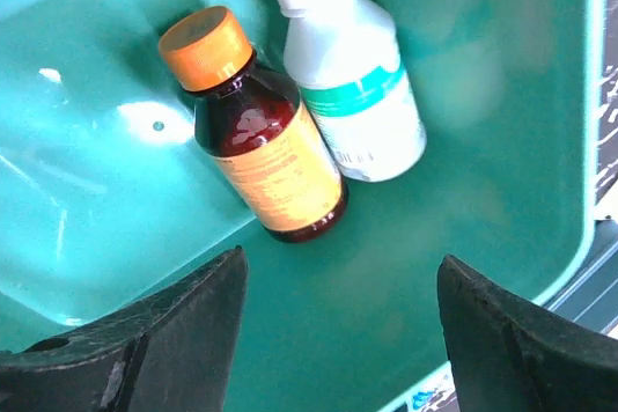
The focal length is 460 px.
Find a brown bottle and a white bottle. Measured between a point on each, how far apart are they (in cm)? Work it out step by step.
Brown bottle: pixel (266, 151), depth ≈ 16.8 cm
White bottle: pixel (347, 75), depth ≈ 16.8 cm
Offset in the image plane ≈ 4.1 cm
Depth offset = 16.8 − 16.8 = 0.0 cm
Distance = √(offset in the image plane² + depth offset²) = √(4.1² + 0.0²) = 4.1 cm
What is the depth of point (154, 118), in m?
0.187
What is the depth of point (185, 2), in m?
0.168
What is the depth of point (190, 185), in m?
0.212
